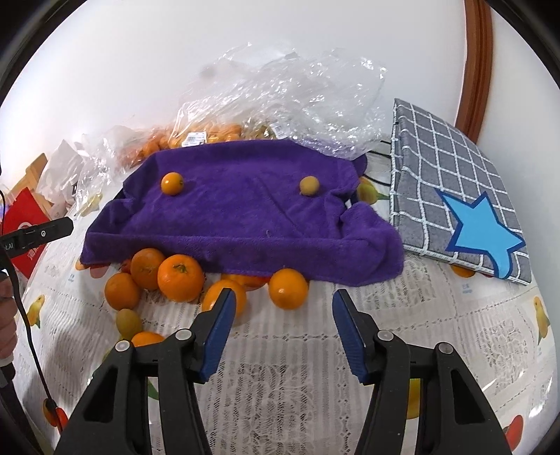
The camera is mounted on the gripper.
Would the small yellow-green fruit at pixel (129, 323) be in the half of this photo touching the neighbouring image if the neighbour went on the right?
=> no
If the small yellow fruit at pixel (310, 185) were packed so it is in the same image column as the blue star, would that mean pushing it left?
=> no
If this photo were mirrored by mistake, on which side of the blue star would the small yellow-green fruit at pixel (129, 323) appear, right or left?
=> right
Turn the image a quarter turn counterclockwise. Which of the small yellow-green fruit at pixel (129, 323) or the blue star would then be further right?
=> the small yellow-green fruit
